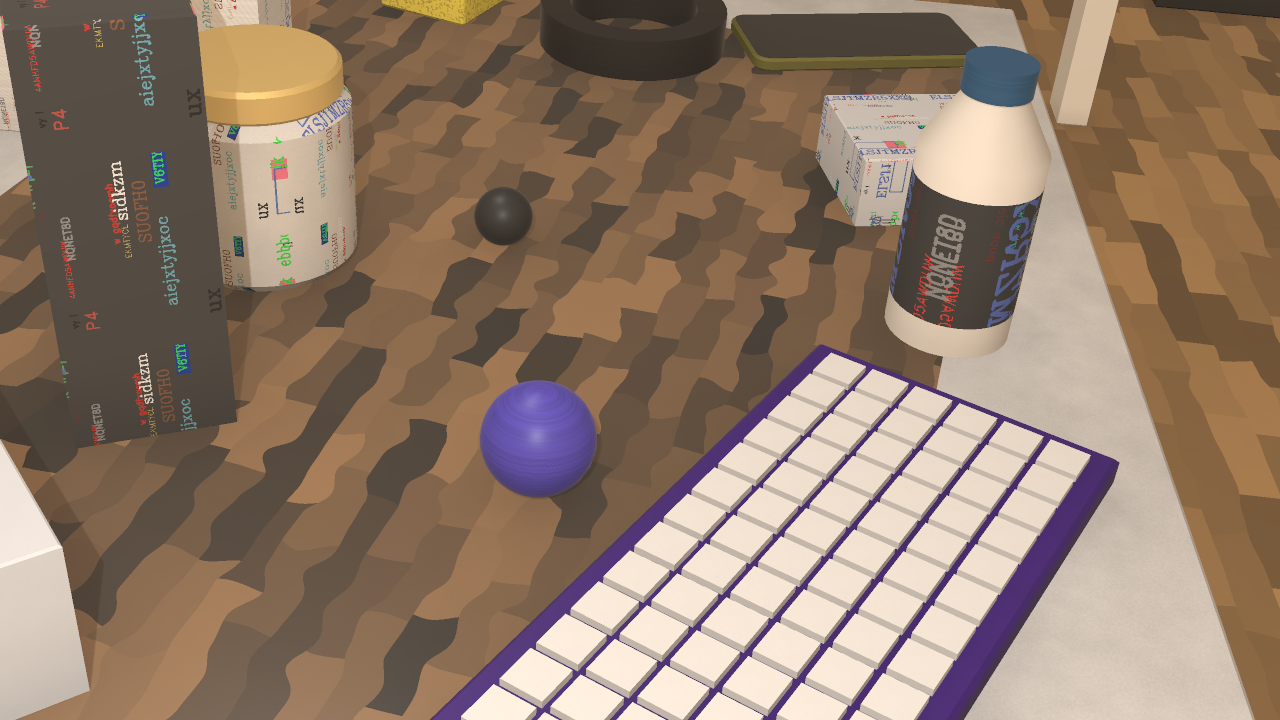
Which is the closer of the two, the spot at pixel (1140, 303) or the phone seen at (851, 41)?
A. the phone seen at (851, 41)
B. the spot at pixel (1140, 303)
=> A.
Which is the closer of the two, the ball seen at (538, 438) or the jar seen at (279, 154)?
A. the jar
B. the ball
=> B.
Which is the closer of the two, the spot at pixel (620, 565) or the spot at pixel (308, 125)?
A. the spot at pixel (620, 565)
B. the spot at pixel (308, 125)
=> A.
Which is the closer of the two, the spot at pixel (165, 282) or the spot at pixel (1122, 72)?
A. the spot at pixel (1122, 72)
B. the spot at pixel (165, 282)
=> B.
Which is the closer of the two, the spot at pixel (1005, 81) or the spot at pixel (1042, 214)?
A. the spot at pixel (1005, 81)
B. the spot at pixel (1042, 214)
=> A.
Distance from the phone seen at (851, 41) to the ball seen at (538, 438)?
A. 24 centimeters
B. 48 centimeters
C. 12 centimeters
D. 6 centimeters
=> B.
